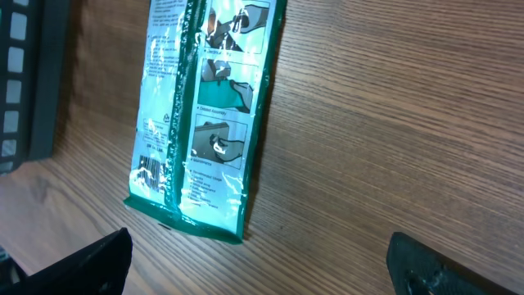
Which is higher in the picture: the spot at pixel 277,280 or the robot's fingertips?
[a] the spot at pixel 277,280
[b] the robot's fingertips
b
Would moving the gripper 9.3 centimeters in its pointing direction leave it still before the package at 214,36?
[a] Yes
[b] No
a
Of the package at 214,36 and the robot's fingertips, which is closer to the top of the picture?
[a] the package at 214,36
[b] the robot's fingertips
a
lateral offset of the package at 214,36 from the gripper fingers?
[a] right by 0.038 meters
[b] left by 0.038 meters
b
